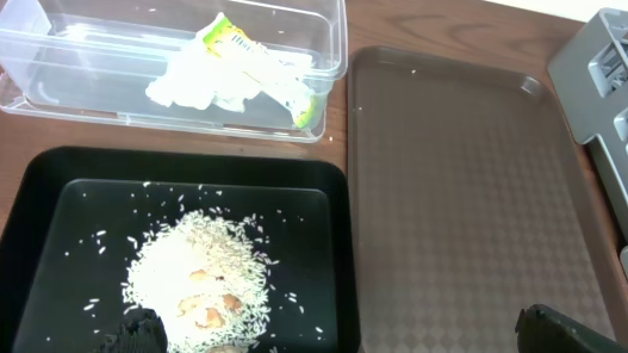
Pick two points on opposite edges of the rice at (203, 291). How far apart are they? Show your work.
Real span ≈ 13.1 cm
Edges: (160, 229), (245, 351)
Span in pixels = √((245 - 160)² + (351 - 229)²) = 149 px
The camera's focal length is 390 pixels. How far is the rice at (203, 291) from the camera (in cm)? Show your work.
Depth = focal length · real span / span in pixels = 390 · 13.1 / 149 = 34.3 cm
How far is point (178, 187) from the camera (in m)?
0.370
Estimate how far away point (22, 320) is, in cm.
29.3
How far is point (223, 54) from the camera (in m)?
0.394
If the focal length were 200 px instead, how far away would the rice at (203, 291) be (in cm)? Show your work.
Depth = focal length · real span / span in pixels = 200 · 13.1 / 149 = 17.6 cm
